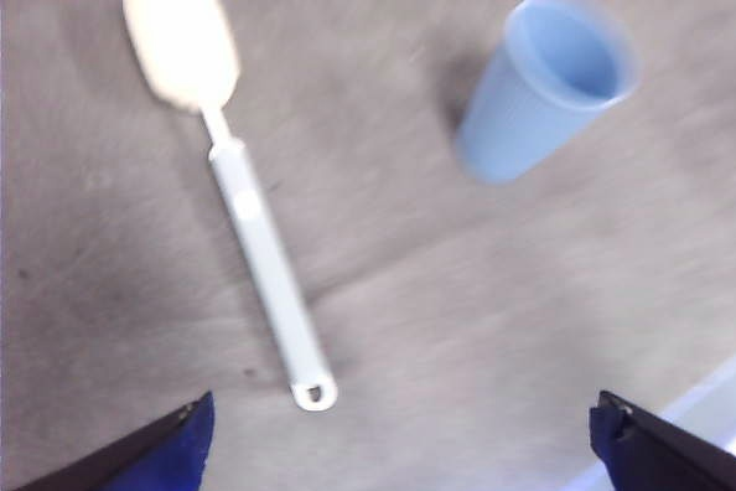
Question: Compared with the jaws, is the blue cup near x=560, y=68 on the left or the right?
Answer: right

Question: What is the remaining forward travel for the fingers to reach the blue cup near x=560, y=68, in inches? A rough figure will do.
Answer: 11 in

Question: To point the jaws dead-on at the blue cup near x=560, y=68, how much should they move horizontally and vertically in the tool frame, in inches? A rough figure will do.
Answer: right: 4 in, up: 3 in

